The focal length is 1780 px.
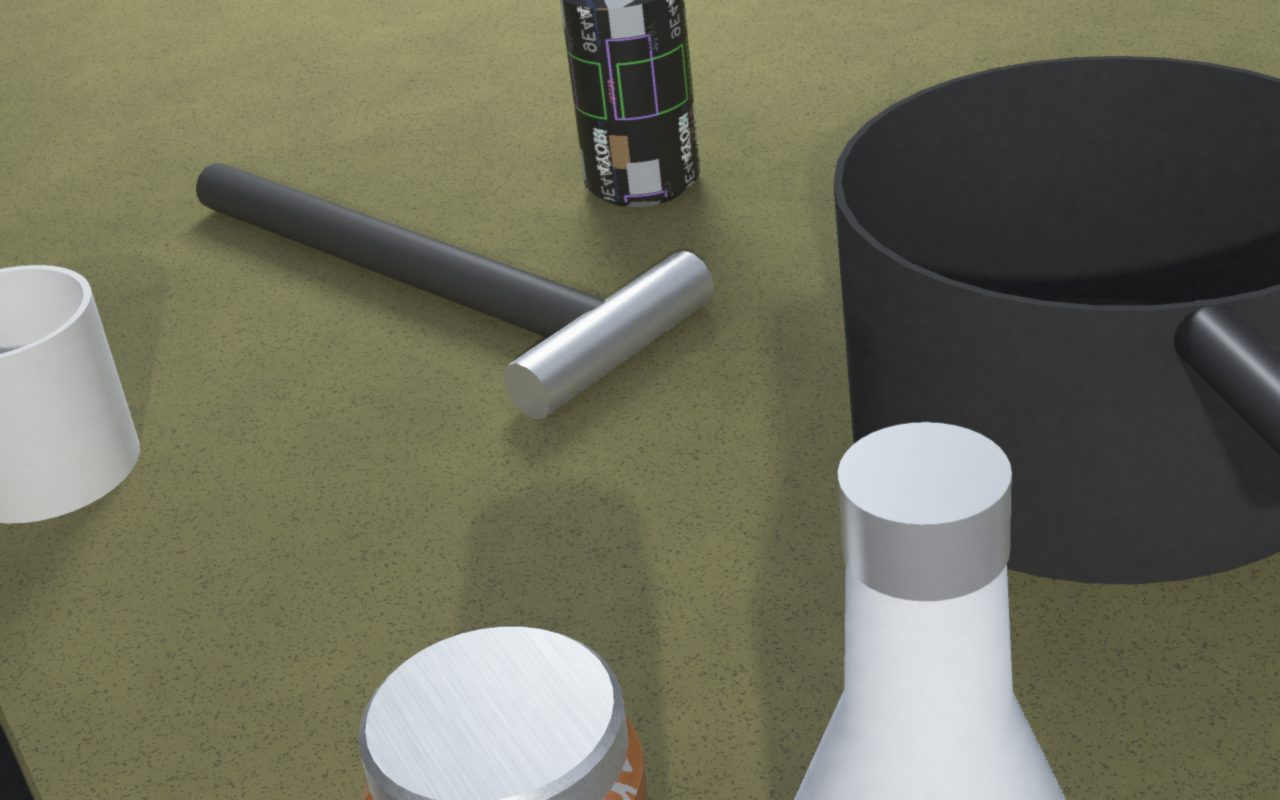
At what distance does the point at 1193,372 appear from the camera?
57.6 cm

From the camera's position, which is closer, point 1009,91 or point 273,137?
point 1009,91

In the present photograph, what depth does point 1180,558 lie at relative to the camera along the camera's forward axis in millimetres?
621

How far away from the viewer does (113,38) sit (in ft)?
3.89

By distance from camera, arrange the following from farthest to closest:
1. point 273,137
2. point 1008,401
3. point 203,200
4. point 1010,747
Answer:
point 273,137 → point 203,200 → point 1008,401 → point 1010,747

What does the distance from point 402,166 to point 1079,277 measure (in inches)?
15.16

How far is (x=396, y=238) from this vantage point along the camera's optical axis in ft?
2.79

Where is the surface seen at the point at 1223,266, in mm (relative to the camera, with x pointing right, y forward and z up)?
(245, 746, 56)

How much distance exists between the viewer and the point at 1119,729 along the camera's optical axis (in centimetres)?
57.1

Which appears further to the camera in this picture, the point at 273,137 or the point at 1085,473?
the point at 273,137

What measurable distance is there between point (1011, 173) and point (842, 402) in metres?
0.12

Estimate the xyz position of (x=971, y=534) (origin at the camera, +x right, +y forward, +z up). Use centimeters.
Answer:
(5.6, 30.2, -2.3)

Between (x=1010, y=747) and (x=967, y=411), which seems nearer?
(x=1010, y=747)

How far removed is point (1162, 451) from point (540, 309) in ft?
0.98

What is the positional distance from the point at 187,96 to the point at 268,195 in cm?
21.8

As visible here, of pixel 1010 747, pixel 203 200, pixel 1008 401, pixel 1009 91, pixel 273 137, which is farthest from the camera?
pixel 273 137

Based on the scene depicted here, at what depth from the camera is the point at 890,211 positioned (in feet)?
2.37

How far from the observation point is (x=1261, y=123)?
2.305 feet

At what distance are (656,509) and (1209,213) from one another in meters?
0.26

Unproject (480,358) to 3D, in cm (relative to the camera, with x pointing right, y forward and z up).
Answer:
(-7.2, 80.0, 1.9)

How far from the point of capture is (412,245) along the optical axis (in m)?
0.84

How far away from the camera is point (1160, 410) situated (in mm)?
585

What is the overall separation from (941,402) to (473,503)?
197 mm
